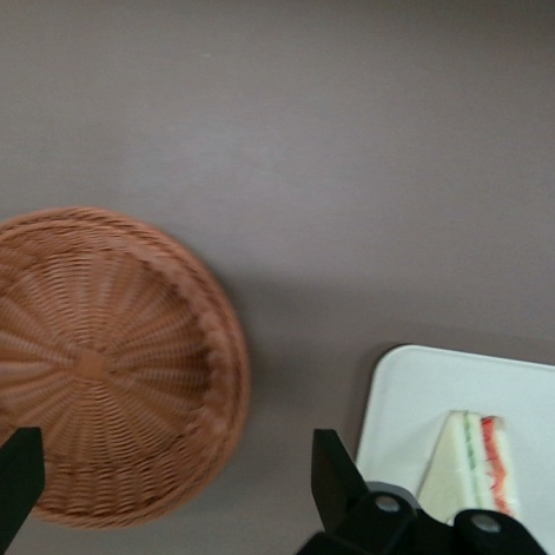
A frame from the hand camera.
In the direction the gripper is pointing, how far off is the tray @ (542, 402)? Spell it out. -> Twenty-five centimetres
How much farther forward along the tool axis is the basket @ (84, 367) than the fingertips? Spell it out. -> Twenty-seven centimetres
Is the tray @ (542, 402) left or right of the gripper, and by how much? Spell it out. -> Right by thirty-two centimetres
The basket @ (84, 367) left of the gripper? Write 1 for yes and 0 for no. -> 1
